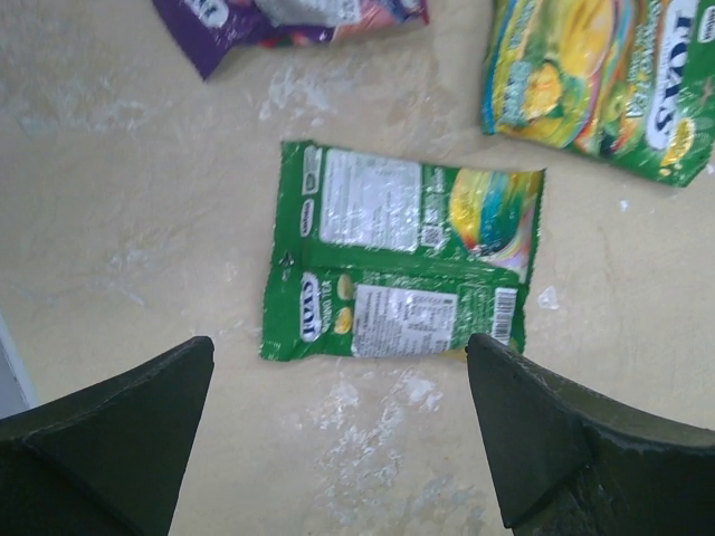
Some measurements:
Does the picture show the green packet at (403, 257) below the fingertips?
no
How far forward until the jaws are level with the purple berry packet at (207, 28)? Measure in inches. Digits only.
7.2
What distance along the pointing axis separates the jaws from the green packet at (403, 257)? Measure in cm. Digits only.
9.6
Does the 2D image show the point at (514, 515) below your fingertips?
yes
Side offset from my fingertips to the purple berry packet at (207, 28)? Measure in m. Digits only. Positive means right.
-0.078
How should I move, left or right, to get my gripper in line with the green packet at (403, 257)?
right
